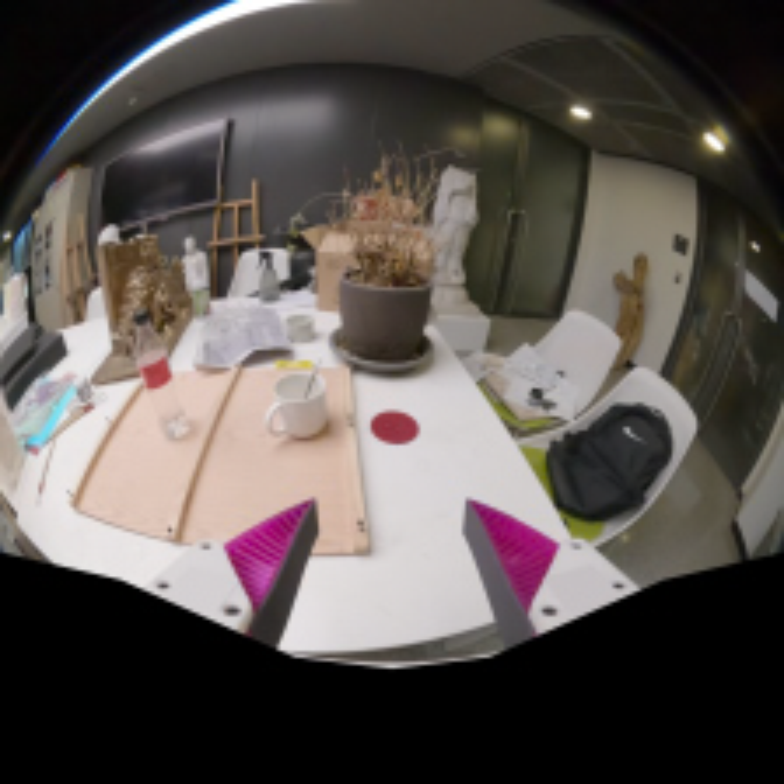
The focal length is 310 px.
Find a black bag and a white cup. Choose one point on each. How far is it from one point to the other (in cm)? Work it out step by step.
Black bag: pixel (600, 470), depth ≈ 73.8 cm
White cup: pixel (302, 418), depth ≈ 47.7 cm
Gap in the image plane ≈ 78.9 cm
Depth gap = 73.8 - 47.7 = 26.1 cm
Distance = √(gap in the image plane² + depth gap²) = √(78.9² + 26.1²) = 83.1 cm
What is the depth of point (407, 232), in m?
0.65
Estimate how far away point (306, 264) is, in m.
1.97
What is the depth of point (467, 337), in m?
2.41
